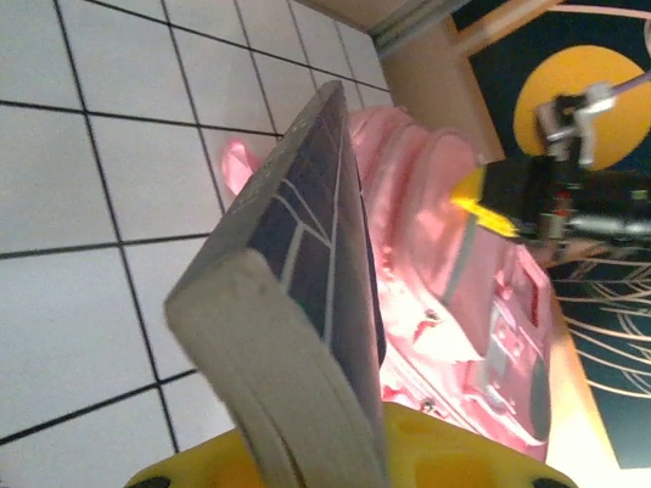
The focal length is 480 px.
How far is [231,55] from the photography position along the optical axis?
493 mm

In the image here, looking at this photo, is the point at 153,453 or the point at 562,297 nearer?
the point at 153,453

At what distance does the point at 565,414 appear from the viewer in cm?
71.6

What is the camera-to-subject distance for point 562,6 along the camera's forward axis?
66.8cm

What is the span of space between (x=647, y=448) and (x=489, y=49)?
0.62 metres

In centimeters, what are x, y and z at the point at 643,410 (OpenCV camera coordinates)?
(44.6, 23.4, 65.4)

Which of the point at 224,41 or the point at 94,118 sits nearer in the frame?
the point at 94,118

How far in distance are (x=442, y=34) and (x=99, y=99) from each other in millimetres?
592

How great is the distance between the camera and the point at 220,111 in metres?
0.46

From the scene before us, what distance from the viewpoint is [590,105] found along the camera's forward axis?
38.0cm

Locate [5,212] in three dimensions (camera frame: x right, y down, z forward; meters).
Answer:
(-0.191, -0.019, 0.289)

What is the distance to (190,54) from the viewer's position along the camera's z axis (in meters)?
0.45

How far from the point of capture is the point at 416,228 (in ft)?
1.28

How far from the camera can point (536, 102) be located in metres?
0.70

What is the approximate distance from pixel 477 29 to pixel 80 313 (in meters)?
0.69

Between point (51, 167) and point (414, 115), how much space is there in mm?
618

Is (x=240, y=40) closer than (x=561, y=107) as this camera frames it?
No

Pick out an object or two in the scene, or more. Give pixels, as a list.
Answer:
- dark blue book (304, 273)
